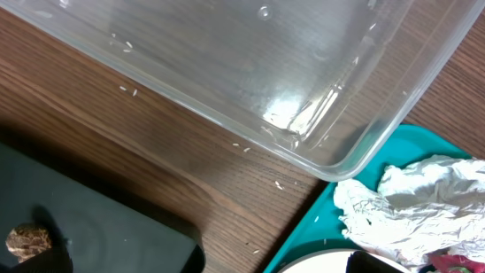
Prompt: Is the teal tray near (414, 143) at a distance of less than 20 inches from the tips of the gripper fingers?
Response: yes

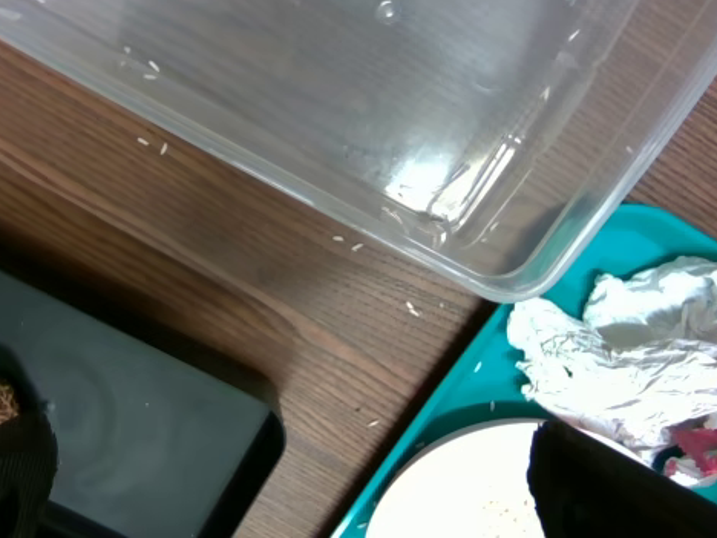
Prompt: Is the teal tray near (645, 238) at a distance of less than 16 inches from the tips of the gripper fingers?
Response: yes

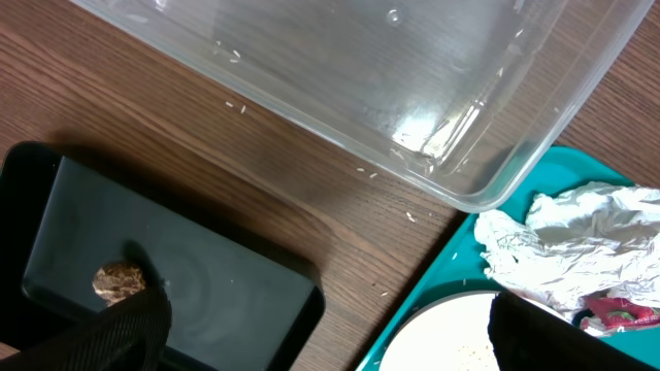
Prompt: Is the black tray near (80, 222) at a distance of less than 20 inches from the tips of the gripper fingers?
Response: yes

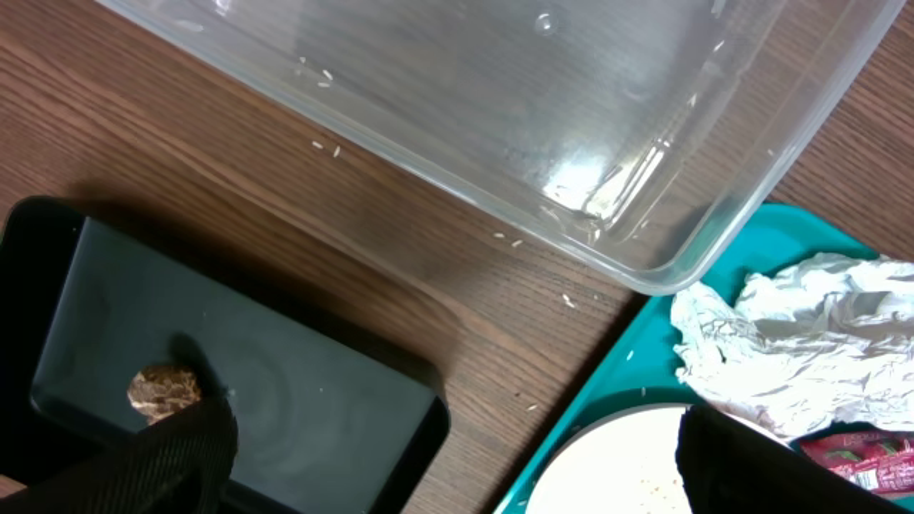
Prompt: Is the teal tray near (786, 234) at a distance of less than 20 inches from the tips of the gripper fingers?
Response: yes

